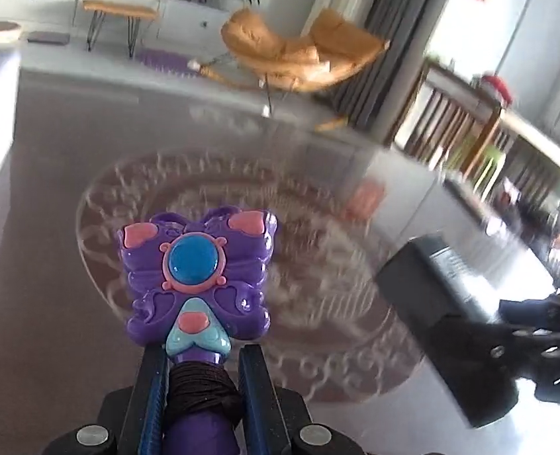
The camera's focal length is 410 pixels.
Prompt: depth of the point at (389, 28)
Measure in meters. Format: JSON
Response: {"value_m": 2.43}

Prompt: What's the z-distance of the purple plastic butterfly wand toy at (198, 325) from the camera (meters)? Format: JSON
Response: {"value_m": 0.11}

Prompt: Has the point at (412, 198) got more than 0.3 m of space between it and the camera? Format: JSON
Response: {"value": true}

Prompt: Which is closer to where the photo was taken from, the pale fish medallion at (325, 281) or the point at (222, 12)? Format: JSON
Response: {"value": "pale fish medallion at (325, 281)"}

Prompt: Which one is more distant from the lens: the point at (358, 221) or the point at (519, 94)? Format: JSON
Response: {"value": "point at (519, 94)"}

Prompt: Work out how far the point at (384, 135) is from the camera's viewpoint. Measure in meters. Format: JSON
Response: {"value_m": 2.67}

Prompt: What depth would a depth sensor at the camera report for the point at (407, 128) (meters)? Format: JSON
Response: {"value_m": 2.55}

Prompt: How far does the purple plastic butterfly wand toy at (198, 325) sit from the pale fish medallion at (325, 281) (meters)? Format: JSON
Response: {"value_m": 0.29}

